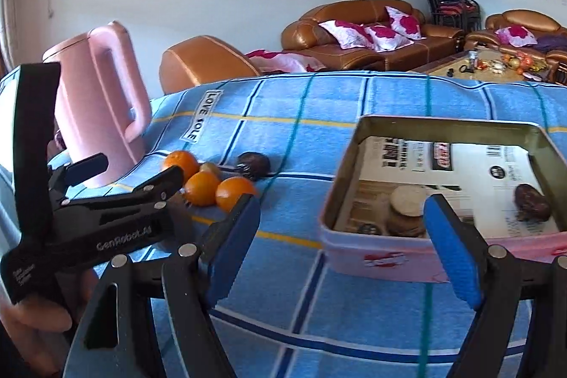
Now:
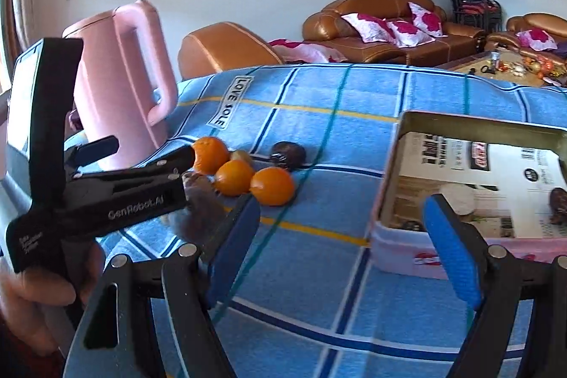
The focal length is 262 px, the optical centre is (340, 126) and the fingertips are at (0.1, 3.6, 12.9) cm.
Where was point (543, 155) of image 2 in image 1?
[510, 152]
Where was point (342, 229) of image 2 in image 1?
[300, 234]
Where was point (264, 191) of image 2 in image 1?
[228, 200]
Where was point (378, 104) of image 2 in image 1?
[340, 111]
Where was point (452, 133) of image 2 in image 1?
[413, 135]
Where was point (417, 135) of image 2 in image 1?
[377, 139]
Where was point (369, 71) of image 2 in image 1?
[331, 78]
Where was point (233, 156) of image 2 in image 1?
[201, 168]
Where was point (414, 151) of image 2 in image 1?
[374, 155]
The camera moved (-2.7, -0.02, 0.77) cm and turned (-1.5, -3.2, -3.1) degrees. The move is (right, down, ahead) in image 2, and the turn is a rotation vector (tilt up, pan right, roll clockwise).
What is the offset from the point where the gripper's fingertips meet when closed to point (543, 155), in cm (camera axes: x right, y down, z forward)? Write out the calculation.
In image 1: (510, 152)
Lens distortion: too large to triangulate
Depth: about 22.7 cm
Right of the camera: about 22.8 cm
Down from the camera: about 3.2 cm
Offset = (right, down, depth) - fingertips = (22.8, 3.2, 22.7) - (0.1, 3.6, 12.9) = (22.7, -0.4, 9.8) cm
If I closed now, would that point be between the fingertips? no
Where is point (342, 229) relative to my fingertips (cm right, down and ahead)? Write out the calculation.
In image 1: (300, 234)
Lens distortion: too large to triangulate
Depth: about 19.4 cm
Right of the camera: about 0.1 cm
Down from the camera: about 8.0 cm
Offset = (right, down, depth) - fingertips = (0.1, 8.0, 19.4) - (0.1, 3.6, 12.9) = (0.0, 4.4, 6.5) cm
If I closed now, would that point be between the fingertips? no
